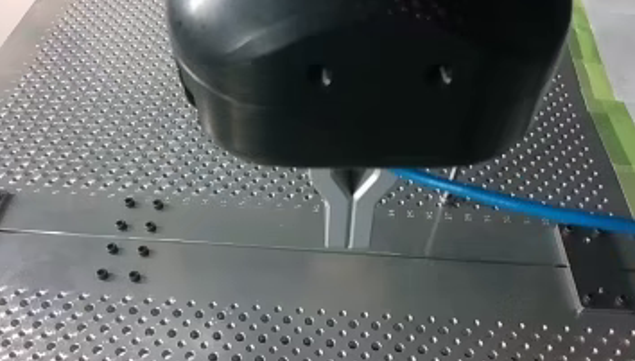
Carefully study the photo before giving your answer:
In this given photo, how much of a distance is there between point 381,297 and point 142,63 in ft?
1.522

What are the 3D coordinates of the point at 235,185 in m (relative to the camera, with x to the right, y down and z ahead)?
(-0.090, 0.006, 0.597)

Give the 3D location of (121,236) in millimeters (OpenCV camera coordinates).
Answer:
(-198, 56, 543)

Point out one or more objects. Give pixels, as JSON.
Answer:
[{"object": "blue cable", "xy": [531, 211]}]

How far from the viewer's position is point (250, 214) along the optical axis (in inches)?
22.41

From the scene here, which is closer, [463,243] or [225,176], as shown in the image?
[463,243]

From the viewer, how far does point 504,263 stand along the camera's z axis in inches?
21.15

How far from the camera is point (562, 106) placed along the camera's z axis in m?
0.705

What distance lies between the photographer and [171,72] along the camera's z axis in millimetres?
733

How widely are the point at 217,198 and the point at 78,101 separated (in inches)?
9.79

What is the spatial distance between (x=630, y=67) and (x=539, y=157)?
25.5 cm

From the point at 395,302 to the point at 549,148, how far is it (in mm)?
292

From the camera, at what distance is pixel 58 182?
0.591 metres

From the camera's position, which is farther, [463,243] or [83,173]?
[83,173]

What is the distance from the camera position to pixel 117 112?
0.675 m

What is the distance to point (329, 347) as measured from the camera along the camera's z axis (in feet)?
1.536

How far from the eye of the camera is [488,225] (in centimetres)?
56.9

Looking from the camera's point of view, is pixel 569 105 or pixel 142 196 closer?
pixel 142 196
